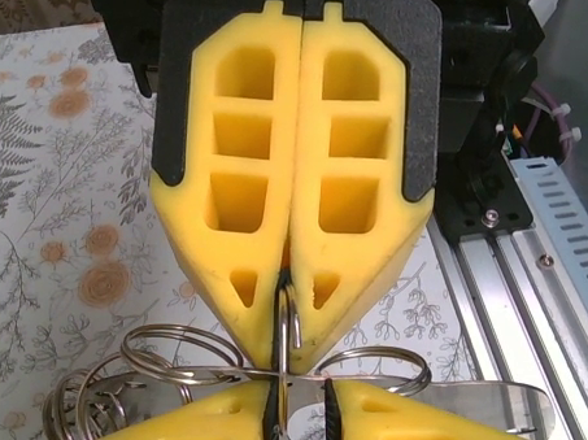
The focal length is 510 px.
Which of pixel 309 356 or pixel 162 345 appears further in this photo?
pixel 162 345

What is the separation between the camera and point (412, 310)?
0.36 meters

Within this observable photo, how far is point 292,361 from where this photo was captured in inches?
3.46

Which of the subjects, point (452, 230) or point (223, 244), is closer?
point (223, 244)

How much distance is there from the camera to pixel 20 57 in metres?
0.55

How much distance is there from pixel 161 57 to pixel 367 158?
43mm

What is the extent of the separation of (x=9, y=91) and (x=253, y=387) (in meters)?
0.54

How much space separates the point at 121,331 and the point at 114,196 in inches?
4.95

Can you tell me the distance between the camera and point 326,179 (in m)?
0.09

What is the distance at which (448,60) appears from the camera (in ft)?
0.43

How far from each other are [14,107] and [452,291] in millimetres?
450

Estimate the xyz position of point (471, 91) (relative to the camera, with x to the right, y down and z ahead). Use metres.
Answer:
(0.050, -0.036, 0.141)

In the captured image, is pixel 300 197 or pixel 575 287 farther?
pixel 575 287

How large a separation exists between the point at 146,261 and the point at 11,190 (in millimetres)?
154

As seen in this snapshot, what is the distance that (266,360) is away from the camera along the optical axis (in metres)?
0.09

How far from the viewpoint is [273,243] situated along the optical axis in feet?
0.29

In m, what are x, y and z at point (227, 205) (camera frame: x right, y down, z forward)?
(-0.013, -0.003, 0.098)

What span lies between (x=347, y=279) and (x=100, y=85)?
1.637 feet

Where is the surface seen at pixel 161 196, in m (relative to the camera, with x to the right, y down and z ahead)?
(-0.024, -0.004, 0.090)

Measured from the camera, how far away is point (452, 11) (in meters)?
0.13

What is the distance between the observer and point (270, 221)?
0.09 m

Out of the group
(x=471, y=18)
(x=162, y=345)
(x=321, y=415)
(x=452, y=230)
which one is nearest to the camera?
(x=471, y=18)

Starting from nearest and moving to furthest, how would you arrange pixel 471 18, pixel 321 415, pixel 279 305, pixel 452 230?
pixel 279 305
pixel 471 18
pixel 321 415
pixel 452 230
